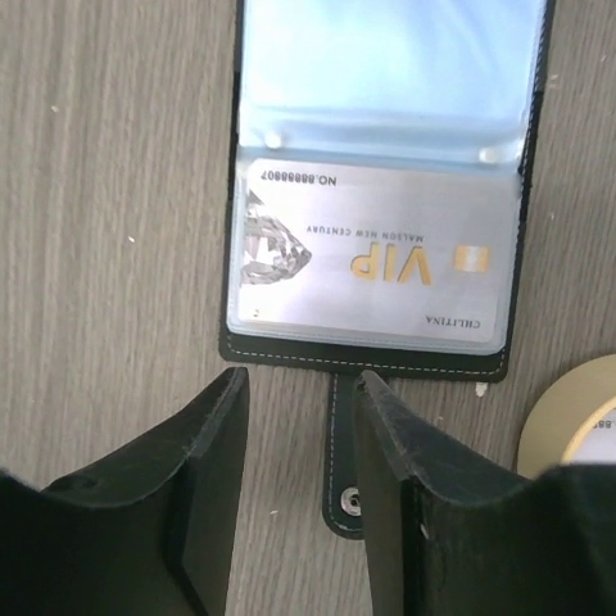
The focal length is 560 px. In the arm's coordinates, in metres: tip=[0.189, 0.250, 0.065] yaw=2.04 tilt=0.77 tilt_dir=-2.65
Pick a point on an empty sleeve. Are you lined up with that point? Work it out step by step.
Empty sleeve: at (386, 78)
Where the gripper would land, going straight down: (301, 355)
Gap right in the picture: about 0.028 m
Gap up in the picture: about 0.091 m
Picture right, in the arm's axes = (cos(yaw), sin(yaw)) = (cos(2.04), sin(2.04)) = (-0.452, 0.892)
Picture up, in the arm's axes = (-sin(yaw), cos(yaw)) = (-0.892, -0.452)
Move = gap right * picture right + gap up * picture up = 0.028 * (-0.452, 0.892) + 0.091 * (-0.892, -0.452) = (-0.094, -0.016) m
Goal = tip + move = (0.189, 0.250) + (-0.094, -0.016) = (0.095, 0.234) m
Length of the move = sqrt((-0.094)^2 + (-0.016)^2) = 0.095 m
Lined up (within 0.02 m)? 0.095 >= 0.02, so no
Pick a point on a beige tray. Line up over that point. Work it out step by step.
Beige tray: at (555, 424)
Where the gripper would land, going straight down: (301, 355)
Gap right in the picture: about 0.079 m
Gap up in the picture: about -0.019 m
Picture right, in the arm's axes = (cos(yaw), sin(yaw)) = (cos(2.04), sin(2.04)) = (-0.452, 0.892)
Picture up, in the arm's axes = (-sin(yaw), cos(yaw)) = (-0.892, -0.452)
Move = gap right * picture right + gap up * picture up = 0.079 * (-0.452, 0.892) + (-0.019) * (-0.892, -0.452) = (-0.019, 0.079) m
Goal = tip + move = (0.189, 0.250) + (-0.019, 0.079) = (0.170, 0.329) m
Length of the move = sqrt((-0.019)^2 + 0.079^2) = 0.081 m
Already lined up (within 0.02 m)? 0.081 >= 0.02, so no
